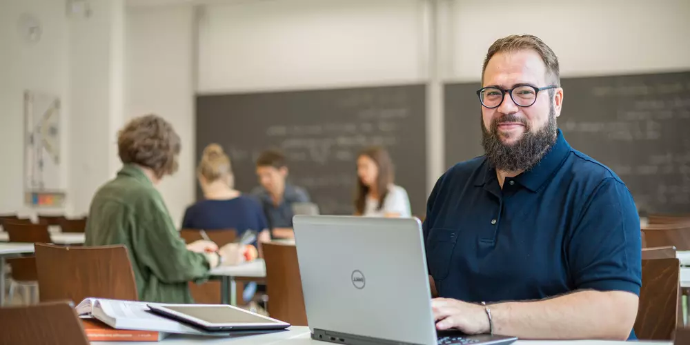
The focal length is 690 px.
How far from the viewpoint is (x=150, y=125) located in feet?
9.49

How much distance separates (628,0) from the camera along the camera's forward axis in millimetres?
6219

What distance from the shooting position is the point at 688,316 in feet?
14.1

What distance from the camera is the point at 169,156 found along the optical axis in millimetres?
2932

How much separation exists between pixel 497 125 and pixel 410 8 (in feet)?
17.2

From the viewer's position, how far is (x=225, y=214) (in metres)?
4.37

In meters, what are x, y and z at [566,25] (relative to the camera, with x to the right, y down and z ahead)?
(2.03, -1.35, 6.36)

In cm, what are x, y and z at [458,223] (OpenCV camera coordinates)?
(30, 13, 182)

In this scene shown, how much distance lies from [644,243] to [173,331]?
222 cm

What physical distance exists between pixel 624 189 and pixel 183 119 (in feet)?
20.9

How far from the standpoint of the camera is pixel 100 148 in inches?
297

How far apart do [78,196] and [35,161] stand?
2.07ft

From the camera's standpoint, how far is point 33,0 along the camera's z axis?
7160mm

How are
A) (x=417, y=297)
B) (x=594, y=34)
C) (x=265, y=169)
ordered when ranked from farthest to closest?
(x=594, y=34) > (x=265, y=169) > (x=417, y=297)

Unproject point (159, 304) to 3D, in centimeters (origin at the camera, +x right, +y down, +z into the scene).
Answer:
(-43, 30, 160)

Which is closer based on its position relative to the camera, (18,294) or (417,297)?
(417,297)

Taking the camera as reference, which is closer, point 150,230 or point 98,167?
point 150,230

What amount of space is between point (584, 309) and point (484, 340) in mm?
282

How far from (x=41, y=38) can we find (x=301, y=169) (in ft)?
10.0

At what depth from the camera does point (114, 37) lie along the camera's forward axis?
24.7 feet

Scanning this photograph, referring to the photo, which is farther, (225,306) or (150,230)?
(150,230)

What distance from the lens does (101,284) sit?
2.36 metres

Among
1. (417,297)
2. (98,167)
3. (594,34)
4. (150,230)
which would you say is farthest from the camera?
(98,167)
